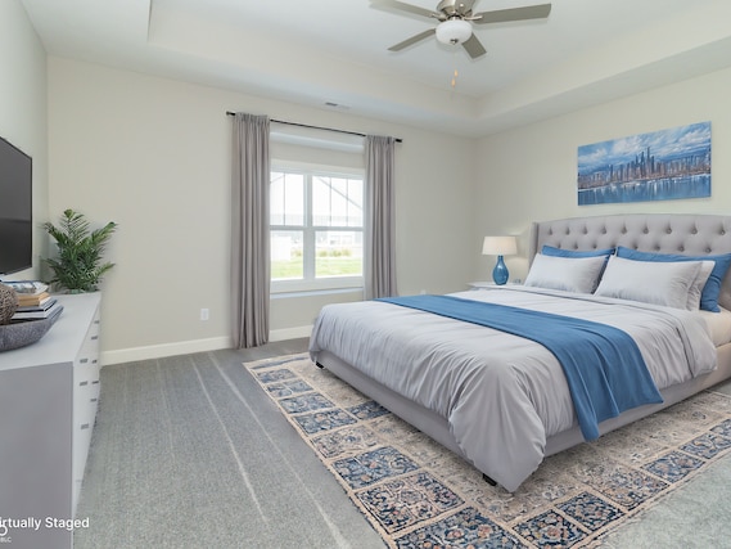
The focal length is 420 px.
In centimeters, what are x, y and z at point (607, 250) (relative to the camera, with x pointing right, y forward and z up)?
(237, 398, 24)

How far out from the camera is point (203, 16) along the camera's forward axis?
11.0 ft

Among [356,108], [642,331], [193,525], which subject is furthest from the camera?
[356,108]

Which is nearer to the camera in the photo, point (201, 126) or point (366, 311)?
point (366, 311)

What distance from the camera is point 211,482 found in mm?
1952

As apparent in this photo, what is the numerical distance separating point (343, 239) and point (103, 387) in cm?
294

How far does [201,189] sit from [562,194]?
3865 millimetres

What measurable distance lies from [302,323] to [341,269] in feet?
2.87

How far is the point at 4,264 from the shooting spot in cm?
207

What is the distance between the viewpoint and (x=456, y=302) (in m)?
3.33

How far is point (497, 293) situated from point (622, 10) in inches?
94.0

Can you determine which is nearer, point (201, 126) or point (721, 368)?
point (721, 368)

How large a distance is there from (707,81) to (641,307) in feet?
7.09

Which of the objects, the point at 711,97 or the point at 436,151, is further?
the point at 436,151

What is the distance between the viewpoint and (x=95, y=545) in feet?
5.12

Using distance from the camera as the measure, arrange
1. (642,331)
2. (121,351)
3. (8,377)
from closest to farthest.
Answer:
(8,377) < (642,331) < (121,351)

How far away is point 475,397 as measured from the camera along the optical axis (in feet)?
6.01

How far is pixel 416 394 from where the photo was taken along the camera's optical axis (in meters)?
2.21

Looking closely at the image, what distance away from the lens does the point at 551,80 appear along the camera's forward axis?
4.04 metres

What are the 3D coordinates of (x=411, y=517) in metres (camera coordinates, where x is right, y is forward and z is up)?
(0.19, 1.67, -0.98)

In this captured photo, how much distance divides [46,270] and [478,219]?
15.9 ft

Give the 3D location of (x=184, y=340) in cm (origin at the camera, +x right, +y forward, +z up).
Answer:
(-173, 408, -63)

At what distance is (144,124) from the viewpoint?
3.83 m
